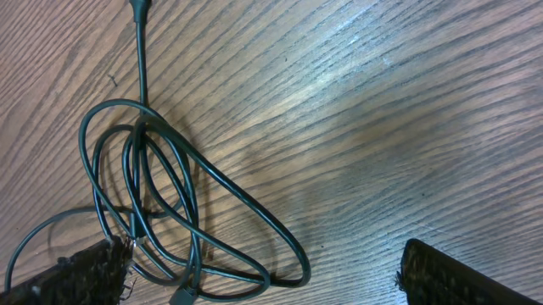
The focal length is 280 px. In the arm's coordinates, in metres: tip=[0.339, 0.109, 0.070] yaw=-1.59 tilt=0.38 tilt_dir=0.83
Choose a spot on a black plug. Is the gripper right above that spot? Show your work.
Black plug: pixel (140, 16)
Spot straight below the gripper: (307, 185)
Error right in the image ≈ -0.115 m
Error up in the image ≈ 0.108 m
Image right, in the arm's axes = (cos(yaw), sin(yaw)) = (cos(-1.59), sin(-1.59)) = (-0.019, -1.000)
Image up, in the arm's axes = (-sin(yaw), cos(yaw)) = (1.000, -0.019)
Move = error right × image right + error up × image up = -0.115 × (-0.019, -1.000) + 0.108 × (1.000, -0.019) = (0.110, 0.113) m
Goal = tip + move = (0.339, 0.109) + (0.110, 0.113) = (0.449, 0.222) m
Length of the move = √(0.110² + 0.113²) = 0.158 m
Lined up (within 0.02 m)? 0.158 ≥ 0.02, so no
